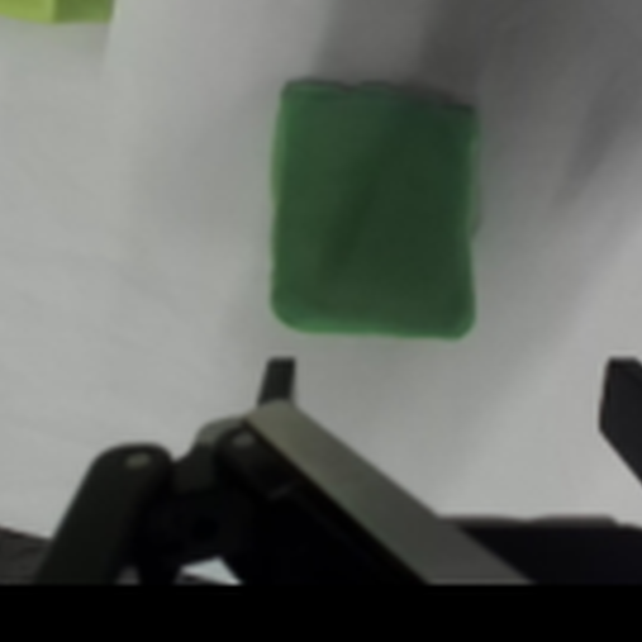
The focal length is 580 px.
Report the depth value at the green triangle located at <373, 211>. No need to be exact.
Around 21 centimetres
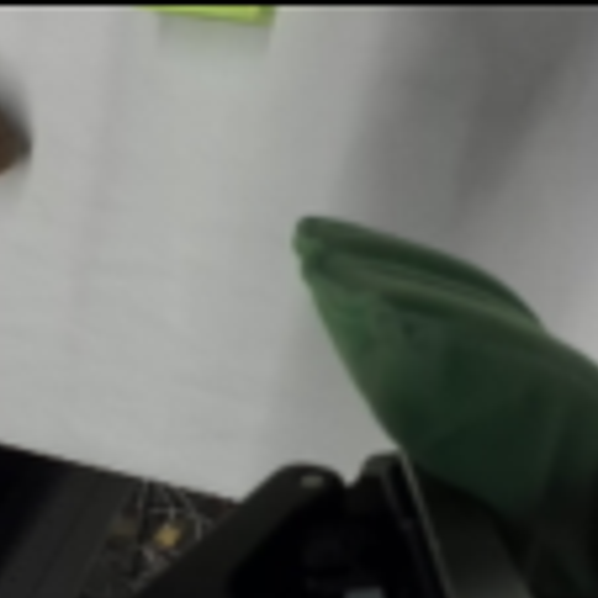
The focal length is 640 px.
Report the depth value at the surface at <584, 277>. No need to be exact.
Around 36 centimetres
